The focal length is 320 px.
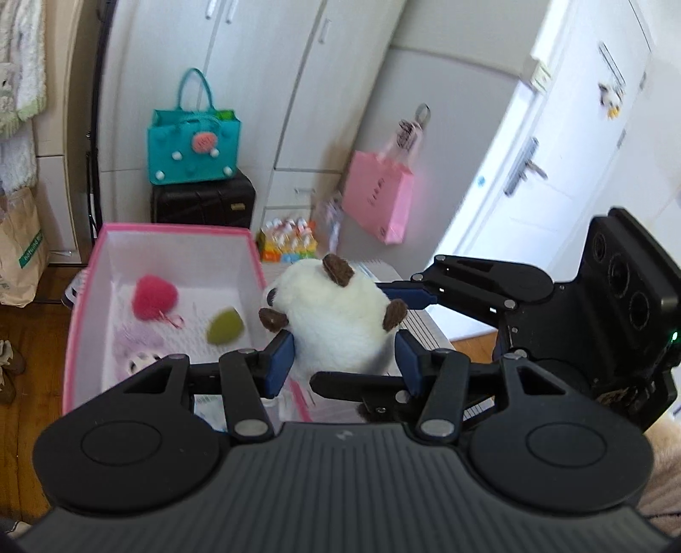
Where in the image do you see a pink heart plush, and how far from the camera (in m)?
(154,296), 0.355 m

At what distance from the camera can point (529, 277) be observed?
188 millimetres

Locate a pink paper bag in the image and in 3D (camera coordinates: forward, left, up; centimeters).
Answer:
(379, 195), at (113.8, -13.2, 24.1)

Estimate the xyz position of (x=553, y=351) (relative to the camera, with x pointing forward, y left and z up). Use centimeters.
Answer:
(13.8, -11.3, -4.8)

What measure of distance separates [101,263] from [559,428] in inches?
16.62

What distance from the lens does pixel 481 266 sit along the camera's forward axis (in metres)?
0.21

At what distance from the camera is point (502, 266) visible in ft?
0.66

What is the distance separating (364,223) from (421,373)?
112.1 centimetres

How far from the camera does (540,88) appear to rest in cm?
67.3

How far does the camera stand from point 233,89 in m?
0.94

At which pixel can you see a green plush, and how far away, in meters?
(225, 327), 0.370 meters

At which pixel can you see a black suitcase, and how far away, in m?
[204,200], 0.929 m

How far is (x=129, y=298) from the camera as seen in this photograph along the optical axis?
0.37 m

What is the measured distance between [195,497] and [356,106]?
4.604 ft

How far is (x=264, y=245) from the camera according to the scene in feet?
4.53

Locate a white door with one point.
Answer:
[540,161]

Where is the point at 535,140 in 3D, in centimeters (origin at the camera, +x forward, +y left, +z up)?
(84.1, -62.5, 39.5)

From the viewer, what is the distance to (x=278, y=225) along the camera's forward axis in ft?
4.73

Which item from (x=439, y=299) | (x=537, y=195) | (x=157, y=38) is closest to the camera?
(x=439, y=299)

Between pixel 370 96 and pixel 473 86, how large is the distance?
55.3 cm

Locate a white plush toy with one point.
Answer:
[336,317]

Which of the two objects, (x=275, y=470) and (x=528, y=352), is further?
(x=528, y=352)

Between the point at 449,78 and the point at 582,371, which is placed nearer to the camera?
the point at 582,371
